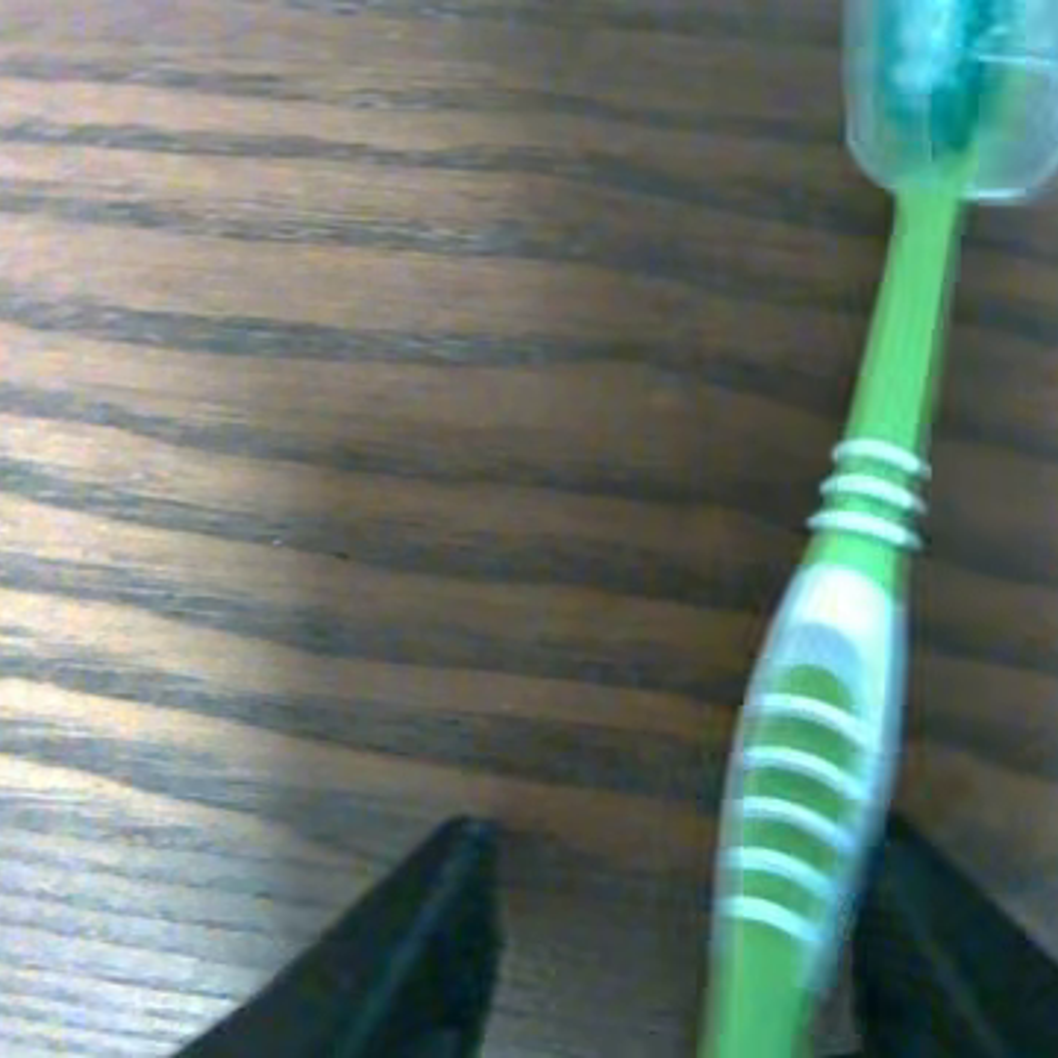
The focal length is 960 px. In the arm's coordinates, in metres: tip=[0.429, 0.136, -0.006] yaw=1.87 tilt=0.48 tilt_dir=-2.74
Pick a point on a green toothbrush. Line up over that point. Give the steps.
Green toothbrush: at (974, 72)
Going straight down, the gripper lands at: (650, 851)
Gap right in the picture ≈ 0.033 m
Gap up in the picture ≈ 0.080 m
Picture right, in the arm's axes = (cos(yaw), sin(yaw)) = (cos(1.87), sin(1.87)) = (-0.295, 0.956)
Picture up, in the arm's axes = (-sin(yaw), cos(yaw)) = (-0.956, -0.295)
Move = gap right × picture right + gap up × picture up = 0.033 × (-0.295, 0.956) + 0.080 × (-0.956, -0.295) = (-0.086, 0.008) m
New position = tip + move = (0.429, 0.136) + (-0.086, 0.008) = (0.343, 0.144) m
Distance to move = √((-0.086)² + 0.008²) = 0.086 m
Lined up already (within 0.02 m)? 0.086 ≥ 0.02, so no
